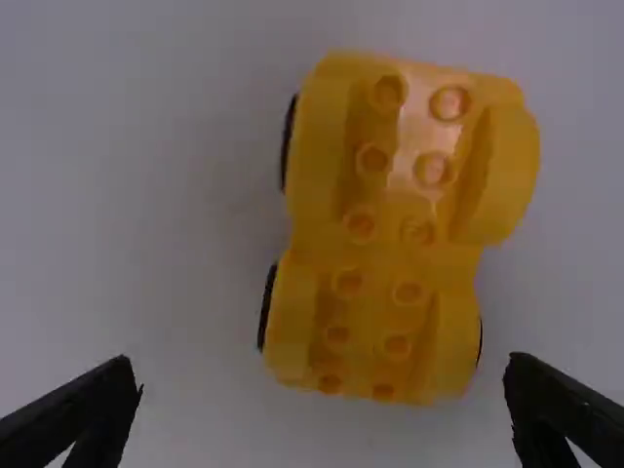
Pixel [182, 168] lies at roughly 11.9 cm from the camera.
Along the camera's viewing axis, pixel [415, 383] is 10.2 cm out.
The camera is separated from pixel [456, 320] by 9.6 cm.
From the camera's viewpoint, the farther of pixel [243, 275] and pixel [198, 55] is pixel [243, 275].
In this image, the depth of pixel [182, 122] is roughly 11.5 cm.
The straight-line distance between pixel [198, 55] and pixel [243, 275] is 6.9 cm.
In camera coordinates, pixel [371, 324] has a depth of 10.0 cm.
From pixel [182, 122] to pixel [456, 320] it is 9.6 cm.
